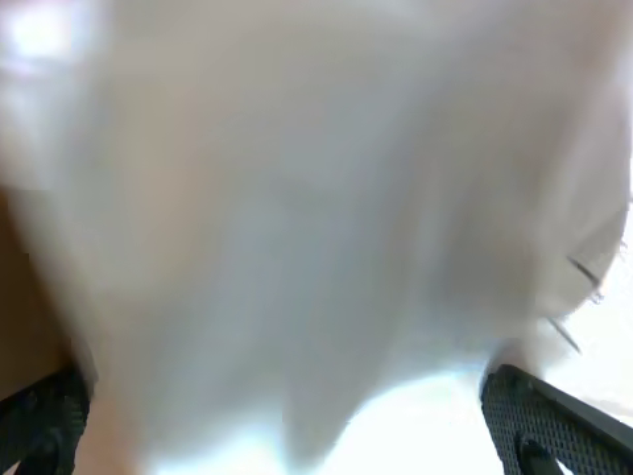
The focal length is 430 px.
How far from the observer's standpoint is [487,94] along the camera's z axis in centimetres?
9.8

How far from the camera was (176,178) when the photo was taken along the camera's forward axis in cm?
8.3

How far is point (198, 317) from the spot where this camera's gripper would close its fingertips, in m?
0.025

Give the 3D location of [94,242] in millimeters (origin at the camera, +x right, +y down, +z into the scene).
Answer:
(-44, 1, 82)

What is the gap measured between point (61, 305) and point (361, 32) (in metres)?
0.082

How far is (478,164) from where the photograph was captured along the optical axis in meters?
0.103

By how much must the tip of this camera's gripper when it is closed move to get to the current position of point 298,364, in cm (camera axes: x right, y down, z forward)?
(0.3, -0.2, 1.2)

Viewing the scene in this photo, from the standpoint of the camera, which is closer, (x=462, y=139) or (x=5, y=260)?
(x=5, y=260)

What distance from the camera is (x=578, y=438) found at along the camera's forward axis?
7.0 cm

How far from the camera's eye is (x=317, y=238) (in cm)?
9.8

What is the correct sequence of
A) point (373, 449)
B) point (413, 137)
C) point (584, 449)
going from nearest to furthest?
point (584, 449) < point (413, 137) < point (373, 449)

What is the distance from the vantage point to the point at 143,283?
0.089 meters

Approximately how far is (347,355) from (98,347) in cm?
5.9

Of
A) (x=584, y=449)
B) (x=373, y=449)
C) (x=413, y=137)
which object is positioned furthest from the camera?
(x=373, y=449)

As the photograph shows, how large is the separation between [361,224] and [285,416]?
54 mm

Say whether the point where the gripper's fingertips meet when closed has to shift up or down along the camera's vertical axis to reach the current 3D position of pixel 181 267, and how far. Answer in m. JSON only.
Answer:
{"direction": "up", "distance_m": 0.027}

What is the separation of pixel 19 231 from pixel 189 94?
0.134 ft

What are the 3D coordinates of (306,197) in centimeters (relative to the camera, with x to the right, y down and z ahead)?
(-0.2, -0.9, 9.4)

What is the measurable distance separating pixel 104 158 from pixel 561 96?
101 millimetres

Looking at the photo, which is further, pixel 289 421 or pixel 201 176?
pixel 289 421

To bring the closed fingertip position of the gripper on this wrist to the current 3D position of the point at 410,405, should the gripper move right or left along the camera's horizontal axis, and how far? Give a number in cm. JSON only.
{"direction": "right", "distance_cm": 3.4}

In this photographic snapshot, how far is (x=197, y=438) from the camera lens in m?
0.106

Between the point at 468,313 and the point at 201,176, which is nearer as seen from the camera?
the point at 201,176

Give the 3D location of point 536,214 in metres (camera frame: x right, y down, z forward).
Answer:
(0.055, -0.006, 0.111)

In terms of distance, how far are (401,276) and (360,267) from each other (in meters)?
0.011

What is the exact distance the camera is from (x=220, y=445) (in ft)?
0.355

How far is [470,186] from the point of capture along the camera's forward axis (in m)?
0.104
